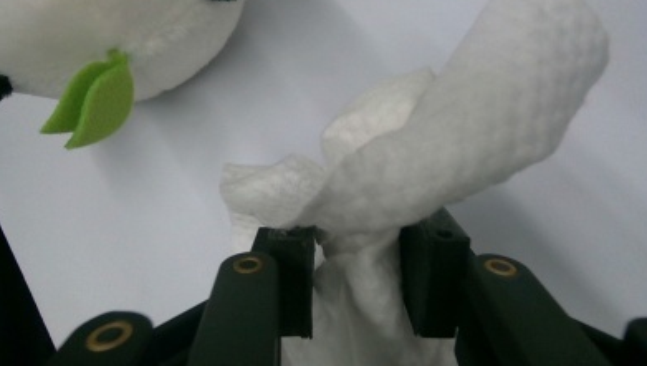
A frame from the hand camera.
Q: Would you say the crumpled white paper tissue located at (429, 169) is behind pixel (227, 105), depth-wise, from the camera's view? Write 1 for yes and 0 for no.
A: 0
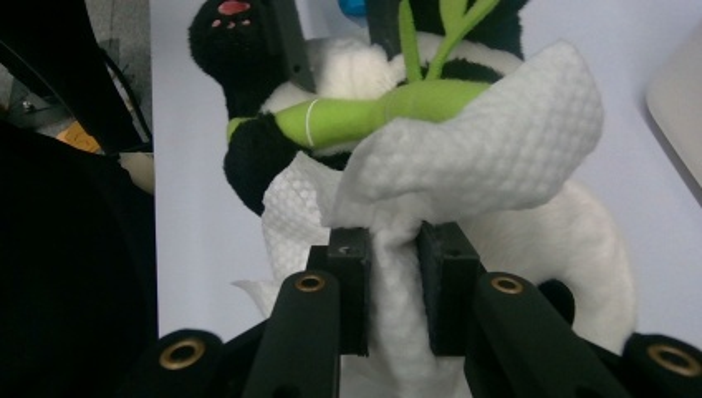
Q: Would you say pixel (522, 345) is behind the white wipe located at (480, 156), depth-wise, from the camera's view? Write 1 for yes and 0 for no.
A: 0
